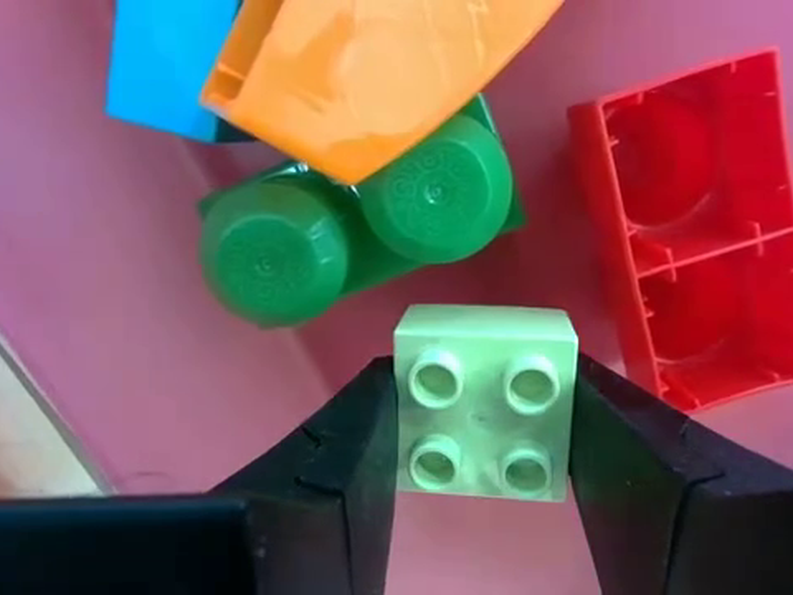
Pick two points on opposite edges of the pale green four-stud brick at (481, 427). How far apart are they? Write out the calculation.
Actual span ≈ 3.5 cm
Endpoints: (479, 497), (487, 305)
Span in pixels = √((487 − 479)² + (497 − 305)²) = 192 px
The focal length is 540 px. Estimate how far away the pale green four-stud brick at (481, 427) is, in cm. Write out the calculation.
Depth = focal length × actual span ÷ span in pixels = 540 × 3.5 ÷ 192 = 9.8 cm
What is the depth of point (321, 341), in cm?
14.2
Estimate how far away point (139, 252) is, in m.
0.134
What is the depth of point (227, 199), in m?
0.095
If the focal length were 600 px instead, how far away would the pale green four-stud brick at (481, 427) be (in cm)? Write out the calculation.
Depth = focal length × actual span ÷ span in pixels = 600 × 3.5 ÷ 192 = 10.9 cm
